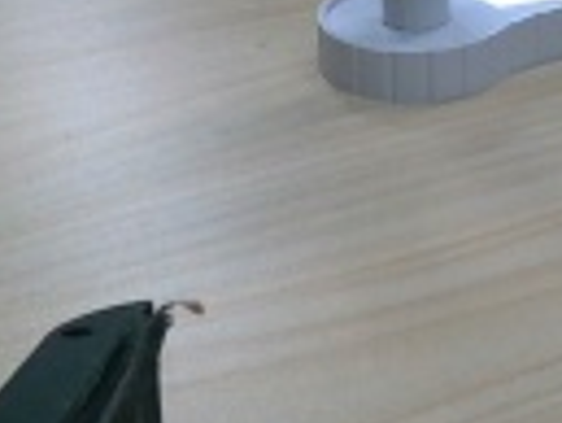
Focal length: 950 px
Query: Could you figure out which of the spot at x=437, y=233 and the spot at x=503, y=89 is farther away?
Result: The spot at x=503, y=89.
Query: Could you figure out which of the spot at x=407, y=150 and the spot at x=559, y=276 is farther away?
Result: The spot at x=407, y=150.
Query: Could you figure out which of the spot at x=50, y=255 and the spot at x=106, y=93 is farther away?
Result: The spot at x=106, y=93.
